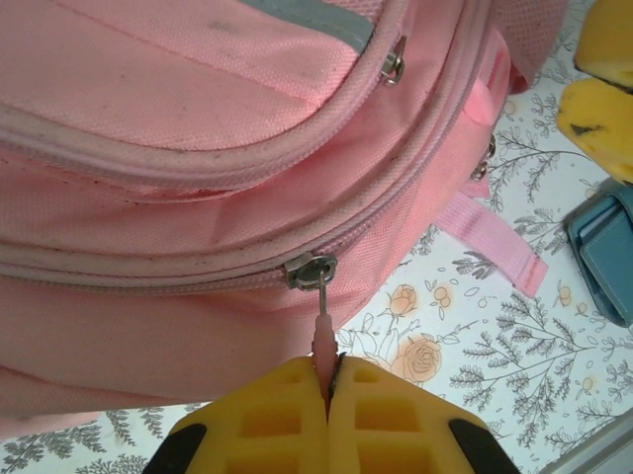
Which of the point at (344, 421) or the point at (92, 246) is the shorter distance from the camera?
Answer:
The point at (344, 421) is closer to the camera.
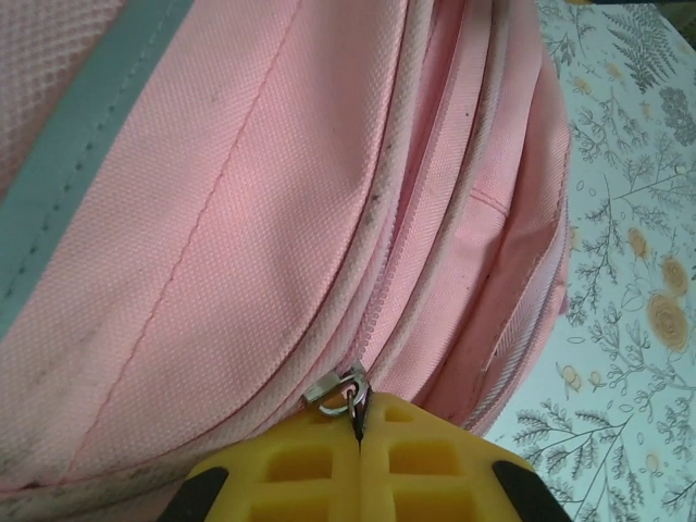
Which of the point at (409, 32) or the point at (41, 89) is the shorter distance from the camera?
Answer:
The point at (41, 89) is closer to the camera.
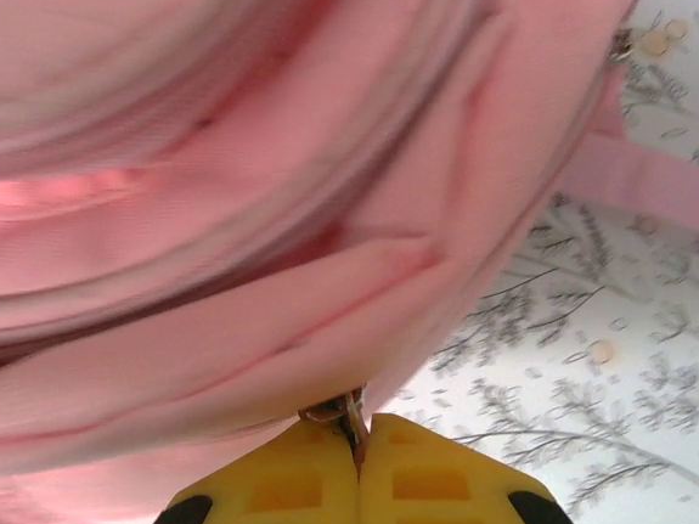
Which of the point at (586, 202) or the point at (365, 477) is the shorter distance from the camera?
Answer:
The point at (365, 477) is closer to the camera.
